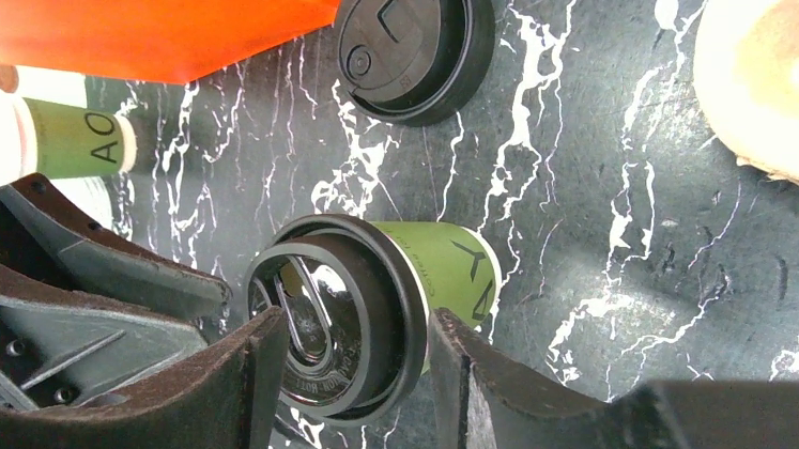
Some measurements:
Query: Which half of the picture (right or left) would you mask so that the part of the orange bag at (142, 40) disappears?
Result: Left.
Query: Treating the picture as a map oriented with north at the top, which is further south: the cup or the black lid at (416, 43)?
Result: The cup.
